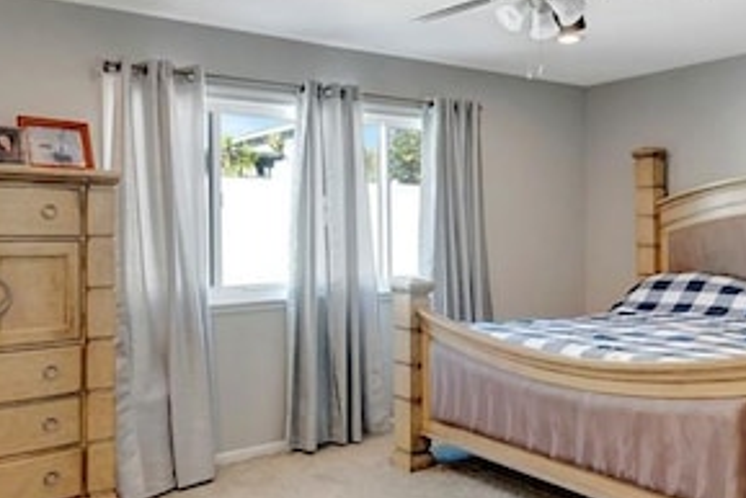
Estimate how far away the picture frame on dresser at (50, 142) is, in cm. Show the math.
Endpoints: (19, 140), (92, 145)
Physical span ≈ 31.5 cm
Span in pixels = √((92 - 19)² + (145 - 140)²) = 73 px
Focal length ≈ 740 px
Distance from the camera = focal length · physical span / span in pixels = 740 · 31.5 / 73 = 319.3 cm
